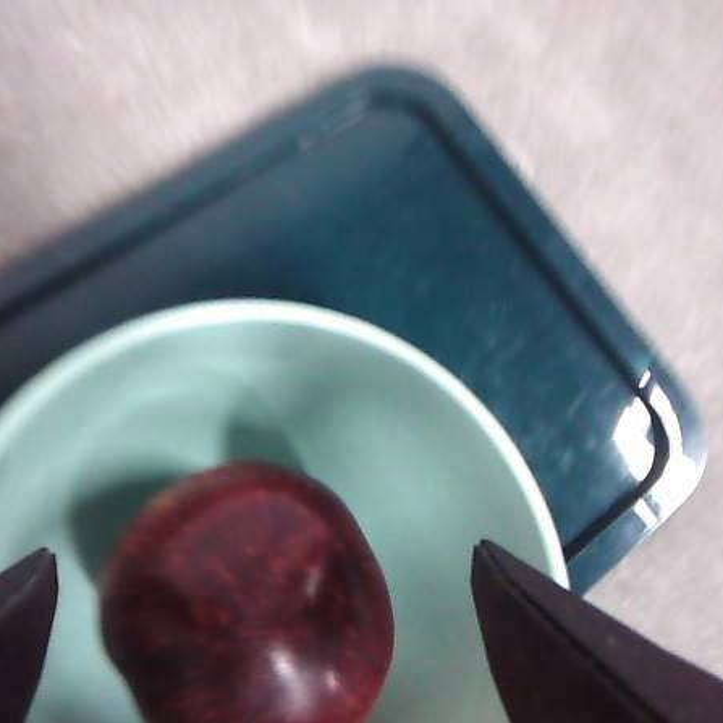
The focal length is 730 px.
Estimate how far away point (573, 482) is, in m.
0.22
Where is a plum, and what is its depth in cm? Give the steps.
Pixel: (251, 612)
Opposite edges: (128, 685), (371, 553)
Apparent size = sqrt((371 - 128)^2 + (685 - 553)^2) = 277 px
True size ≈ 5.4 cm
Depth = focal length * true size / apparent size = 730 * 5.4 / 277 = 14.2 cm
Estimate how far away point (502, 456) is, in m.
0.16
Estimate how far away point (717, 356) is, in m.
0.24
